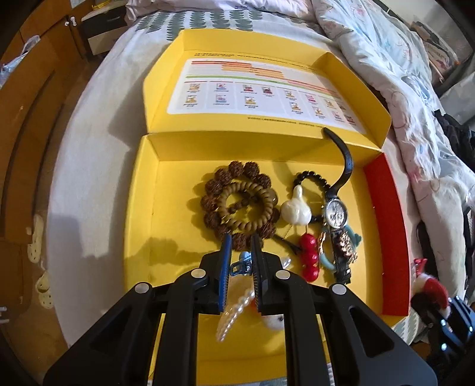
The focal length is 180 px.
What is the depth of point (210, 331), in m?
0.155
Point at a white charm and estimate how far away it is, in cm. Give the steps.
Position in the image: (296, 212)
Edges: (280, 213), (306, 203)
Span in pixels = sqrt((306 - 280)**2 + (213 - 203)**2) = 28 px
True span ~ 2.8 cm
Distance = focal length * true span / span in pixels = 180 * 2.8 / 28 = 18.0 cm
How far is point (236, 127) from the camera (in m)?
0.185
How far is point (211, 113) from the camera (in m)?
0.190
